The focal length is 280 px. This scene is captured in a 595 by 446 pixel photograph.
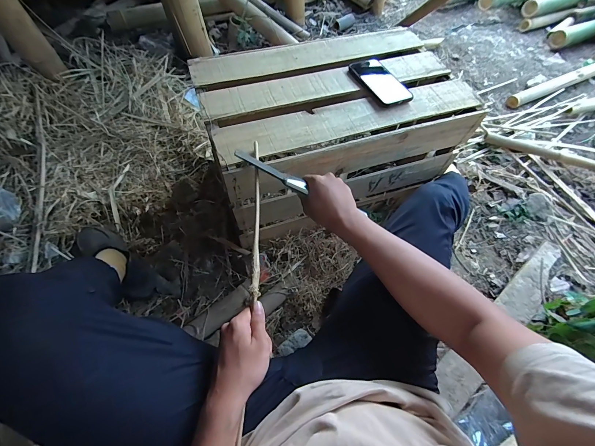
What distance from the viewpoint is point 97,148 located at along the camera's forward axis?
93.4cm

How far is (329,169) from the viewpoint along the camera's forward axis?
0.60 m

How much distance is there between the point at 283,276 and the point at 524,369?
1.744 feet

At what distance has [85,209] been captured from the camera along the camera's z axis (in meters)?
0.80

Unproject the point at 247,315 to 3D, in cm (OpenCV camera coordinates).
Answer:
(-7.0, 12.9, 39.0)

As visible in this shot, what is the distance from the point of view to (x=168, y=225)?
845mm

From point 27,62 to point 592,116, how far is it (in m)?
2.12

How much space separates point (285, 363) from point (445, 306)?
24.7 centimetres

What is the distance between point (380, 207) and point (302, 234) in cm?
24.3

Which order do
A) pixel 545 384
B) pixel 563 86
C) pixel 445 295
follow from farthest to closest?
pixel 563 86, pixel 445 295, pixel 545 384

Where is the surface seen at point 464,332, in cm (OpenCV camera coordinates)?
(20.6, 13.5, 34.7)

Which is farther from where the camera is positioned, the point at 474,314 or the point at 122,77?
the point at 122,77

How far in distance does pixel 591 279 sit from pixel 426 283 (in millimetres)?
784

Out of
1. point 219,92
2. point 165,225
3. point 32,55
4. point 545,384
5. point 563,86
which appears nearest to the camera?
point 545,384

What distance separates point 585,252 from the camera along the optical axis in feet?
2.74

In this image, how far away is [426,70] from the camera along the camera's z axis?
0.67 meters

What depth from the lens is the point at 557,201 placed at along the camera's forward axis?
2.980ft

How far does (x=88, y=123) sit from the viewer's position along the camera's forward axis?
95.2 cm

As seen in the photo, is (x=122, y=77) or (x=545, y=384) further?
(x=122, y=77)

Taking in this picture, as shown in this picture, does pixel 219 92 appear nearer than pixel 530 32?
Yes

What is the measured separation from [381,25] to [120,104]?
53.12 inches

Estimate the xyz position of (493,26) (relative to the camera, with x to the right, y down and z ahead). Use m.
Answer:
(1.118, -1.127, 1.611)

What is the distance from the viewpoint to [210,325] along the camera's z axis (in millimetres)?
641
